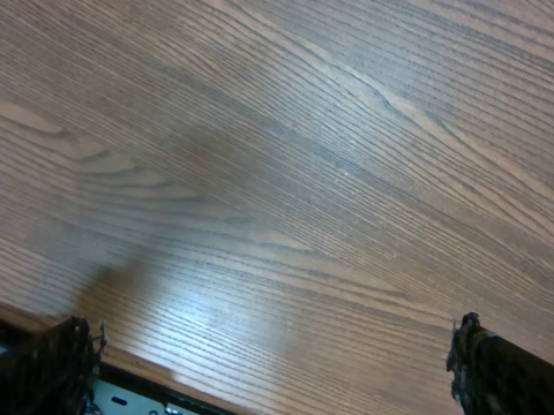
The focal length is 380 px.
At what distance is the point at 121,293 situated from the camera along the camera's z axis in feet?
1.204

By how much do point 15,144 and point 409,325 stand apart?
1.367 feet

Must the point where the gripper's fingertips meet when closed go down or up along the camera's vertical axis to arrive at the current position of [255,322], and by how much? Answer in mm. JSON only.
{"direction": "down", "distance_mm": 83}

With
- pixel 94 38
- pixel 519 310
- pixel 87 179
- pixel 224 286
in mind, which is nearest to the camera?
pixel 94 38

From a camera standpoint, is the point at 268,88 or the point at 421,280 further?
the point at 421,280

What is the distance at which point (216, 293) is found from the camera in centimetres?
37.3

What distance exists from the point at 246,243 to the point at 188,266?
0.199 ft

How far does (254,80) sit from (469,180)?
225 millimetres

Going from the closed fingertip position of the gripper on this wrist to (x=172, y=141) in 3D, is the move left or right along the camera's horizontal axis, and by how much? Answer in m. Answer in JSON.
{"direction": "left", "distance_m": 0.093}

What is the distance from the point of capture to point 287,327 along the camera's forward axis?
38.6cm

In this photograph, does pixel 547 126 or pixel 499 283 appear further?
pixel 499 283

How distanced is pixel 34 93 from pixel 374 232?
331 mm

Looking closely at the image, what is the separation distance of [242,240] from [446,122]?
22.0 centimetres

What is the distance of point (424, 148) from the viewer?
0.350 m

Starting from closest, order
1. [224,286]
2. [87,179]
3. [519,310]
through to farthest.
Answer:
[87,179], [224,286], [519,310]

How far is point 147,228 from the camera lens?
353 mm

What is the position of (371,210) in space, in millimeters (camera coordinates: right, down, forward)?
(90, 3, 361)

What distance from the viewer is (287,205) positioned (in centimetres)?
35.6

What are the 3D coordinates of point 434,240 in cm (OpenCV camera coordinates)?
(15.7, 3.3, 37.3)

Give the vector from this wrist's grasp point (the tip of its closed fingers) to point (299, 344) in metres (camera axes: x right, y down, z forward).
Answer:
(0.024, 0.109, 0.296)

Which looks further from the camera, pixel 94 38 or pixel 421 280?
pixel 421 280

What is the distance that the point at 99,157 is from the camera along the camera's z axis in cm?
33.5

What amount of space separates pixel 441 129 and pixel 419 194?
63 mm

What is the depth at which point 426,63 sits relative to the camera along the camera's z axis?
1.091 ft

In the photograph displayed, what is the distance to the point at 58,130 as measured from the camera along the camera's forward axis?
0.328 m

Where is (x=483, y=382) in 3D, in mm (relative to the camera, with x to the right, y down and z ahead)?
(47, 40, 85)

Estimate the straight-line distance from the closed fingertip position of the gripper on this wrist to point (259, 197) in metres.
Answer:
0.261
